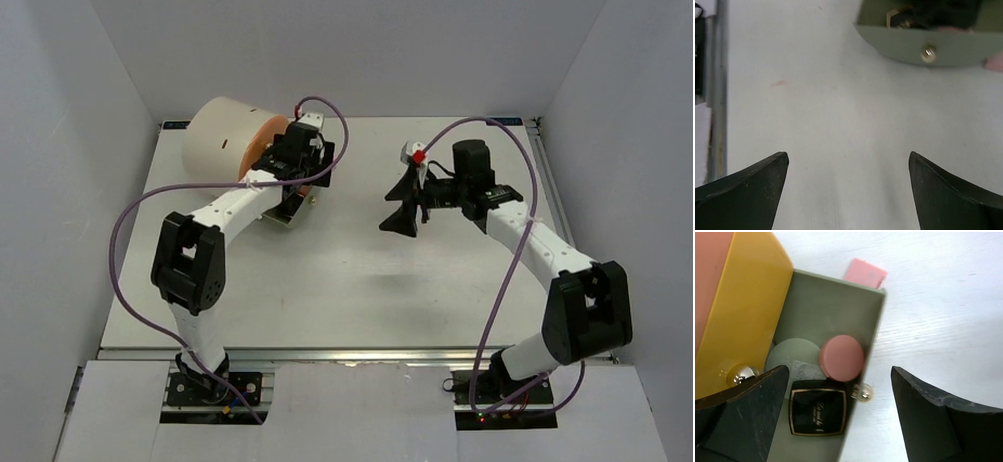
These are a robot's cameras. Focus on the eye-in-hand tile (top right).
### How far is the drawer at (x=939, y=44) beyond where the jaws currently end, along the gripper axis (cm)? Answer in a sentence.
Only counting the approach direction, the drawer at (x=939, y=44) is forward of the fingertip plane by 20.7 centimetres.

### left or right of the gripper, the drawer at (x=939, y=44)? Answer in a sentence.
Compared with the jaws, the drawer at (x=939, y=44) is off to the right.

